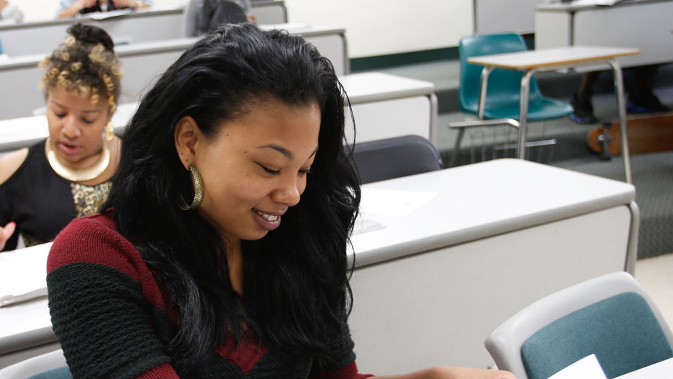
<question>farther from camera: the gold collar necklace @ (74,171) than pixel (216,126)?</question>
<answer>Yes.</answer>
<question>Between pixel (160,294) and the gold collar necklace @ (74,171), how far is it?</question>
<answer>74cm.</answer>
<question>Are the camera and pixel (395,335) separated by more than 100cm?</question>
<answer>Yes.</answer>
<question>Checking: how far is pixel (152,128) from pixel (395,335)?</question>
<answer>68cm.</answer>
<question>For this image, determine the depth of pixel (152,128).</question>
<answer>97cm.</answer>
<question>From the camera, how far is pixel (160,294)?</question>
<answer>96cm.</answer>
